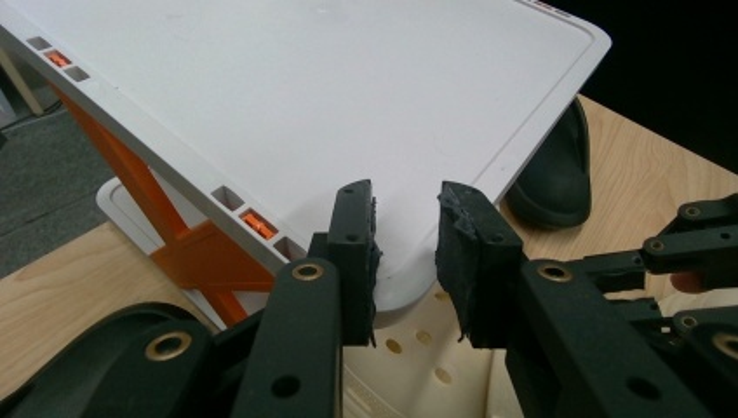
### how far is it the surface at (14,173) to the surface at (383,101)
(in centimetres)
135.3 cm.

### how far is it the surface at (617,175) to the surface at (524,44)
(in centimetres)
27.4 cm.

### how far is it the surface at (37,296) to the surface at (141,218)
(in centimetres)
7.9 cm.

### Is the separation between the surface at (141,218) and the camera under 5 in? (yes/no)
No.

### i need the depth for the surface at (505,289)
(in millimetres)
79 mm.

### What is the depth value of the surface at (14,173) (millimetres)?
1068 mm.

